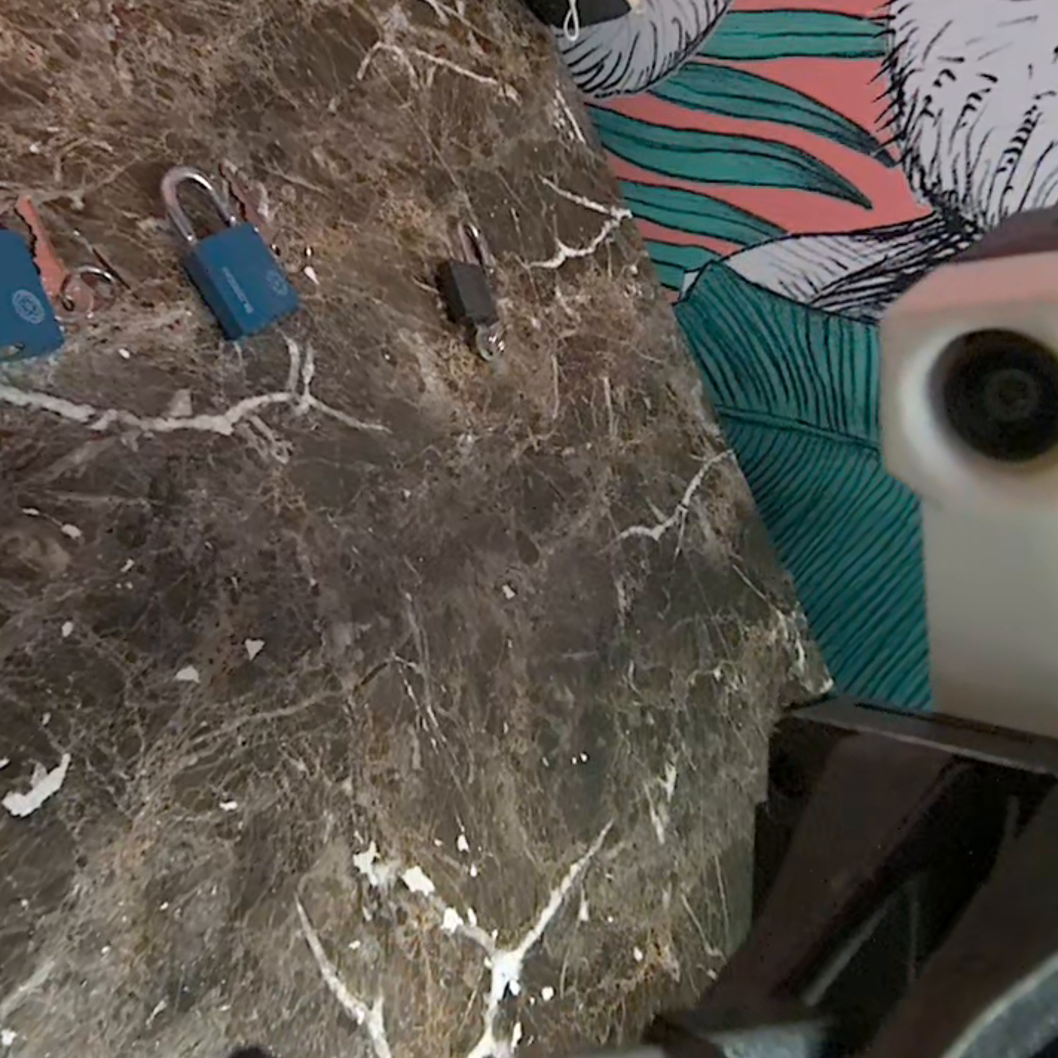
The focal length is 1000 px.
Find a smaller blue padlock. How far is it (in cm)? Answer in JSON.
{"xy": [237, 275], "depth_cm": 37.2}
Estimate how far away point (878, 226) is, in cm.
70.4
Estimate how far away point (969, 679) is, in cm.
17.1
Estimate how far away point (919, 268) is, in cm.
69.5
